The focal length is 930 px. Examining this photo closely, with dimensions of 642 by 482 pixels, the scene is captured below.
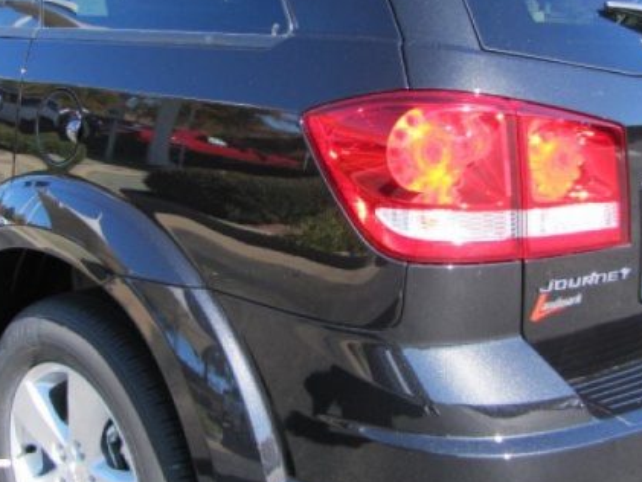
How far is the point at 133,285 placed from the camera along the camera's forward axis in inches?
75.7

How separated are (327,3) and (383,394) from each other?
73 cm

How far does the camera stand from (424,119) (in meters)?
1.64

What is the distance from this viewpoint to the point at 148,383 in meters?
1.97

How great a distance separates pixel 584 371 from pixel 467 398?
0.31 metres

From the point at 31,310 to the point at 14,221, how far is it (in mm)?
222

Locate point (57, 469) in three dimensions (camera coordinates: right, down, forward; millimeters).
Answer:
(-661, 572, 2312)

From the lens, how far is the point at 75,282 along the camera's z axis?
2.30 meters

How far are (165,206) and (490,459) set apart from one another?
0.78 m

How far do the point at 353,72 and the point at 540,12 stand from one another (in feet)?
1.36

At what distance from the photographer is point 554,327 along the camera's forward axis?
1779 millimetres

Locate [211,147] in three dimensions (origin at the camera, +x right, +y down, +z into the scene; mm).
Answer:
(-216, -185, 1825)

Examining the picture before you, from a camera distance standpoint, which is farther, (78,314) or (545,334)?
(78,314)

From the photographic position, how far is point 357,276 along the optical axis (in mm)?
1662

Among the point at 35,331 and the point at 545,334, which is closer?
the point at 545,334

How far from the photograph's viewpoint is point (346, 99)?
1.68 meters

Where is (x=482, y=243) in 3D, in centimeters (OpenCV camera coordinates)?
(28, 0, 168)

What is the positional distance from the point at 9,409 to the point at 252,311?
37.7 inches

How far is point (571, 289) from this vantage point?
1784mm

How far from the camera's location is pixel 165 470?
76.6 inches

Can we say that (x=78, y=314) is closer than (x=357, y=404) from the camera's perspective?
No
